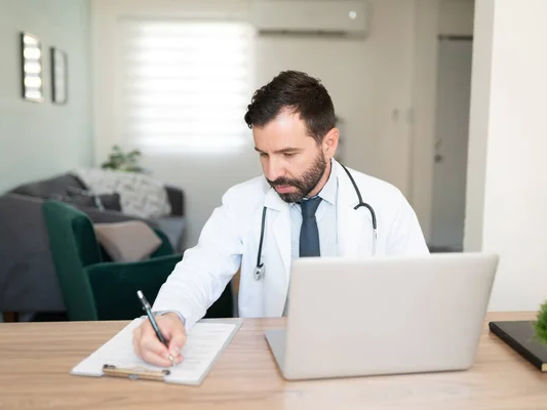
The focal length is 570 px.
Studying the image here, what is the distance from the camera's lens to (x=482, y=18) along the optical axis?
6.50 ft

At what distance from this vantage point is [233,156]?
6.14 meters

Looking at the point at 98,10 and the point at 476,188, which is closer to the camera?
the point at 476,188

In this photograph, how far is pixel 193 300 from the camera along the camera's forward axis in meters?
1.34

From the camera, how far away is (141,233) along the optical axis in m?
3.10

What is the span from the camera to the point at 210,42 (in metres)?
6.00

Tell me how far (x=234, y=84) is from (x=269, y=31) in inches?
26.1

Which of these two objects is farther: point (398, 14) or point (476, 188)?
point (398, 14)

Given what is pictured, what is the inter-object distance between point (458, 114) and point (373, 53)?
3.73 feet

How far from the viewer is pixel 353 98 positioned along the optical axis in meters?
6.16

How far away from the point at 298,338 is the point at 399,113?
18.0 ft

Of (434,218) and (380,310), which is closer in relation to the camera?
(380,310)

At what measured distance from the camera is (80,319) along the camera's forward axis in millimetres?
2621

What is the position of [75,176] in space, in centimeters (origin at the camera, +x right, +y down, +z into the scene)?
(-168, -24, 479)

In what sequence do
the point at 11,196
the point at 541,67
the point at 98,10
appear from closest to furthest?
the point at 541,67 < the point at 11,196 < the point at 98,10

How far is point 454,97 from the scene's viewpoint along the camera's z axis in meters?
6.18

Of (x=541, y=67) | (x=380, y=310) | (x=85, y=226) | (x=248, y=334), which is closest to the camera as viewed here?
(x=380, y=310)

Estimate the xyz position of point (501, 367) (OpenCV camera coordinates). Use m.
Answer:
(0.44, 0.31, 1.11)

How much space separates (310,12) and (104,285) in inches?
168

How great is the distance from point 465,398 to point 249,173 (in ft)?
17.3

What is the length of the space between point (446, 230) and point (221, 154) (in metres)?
2.59

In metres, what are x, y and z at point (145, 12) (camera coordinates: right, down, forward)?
(-1.34, -2.01, 5.91)

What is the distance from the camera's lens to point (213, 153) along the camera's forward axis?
6.14m
